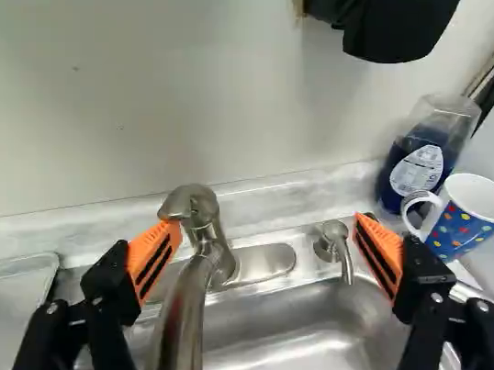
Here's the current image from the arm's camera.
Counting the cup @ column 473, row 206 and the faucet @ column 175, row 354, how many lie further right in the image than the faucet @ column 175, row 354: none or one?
one
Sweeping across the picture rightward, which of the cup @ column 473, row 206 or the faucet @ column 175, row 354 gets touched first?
the faucet
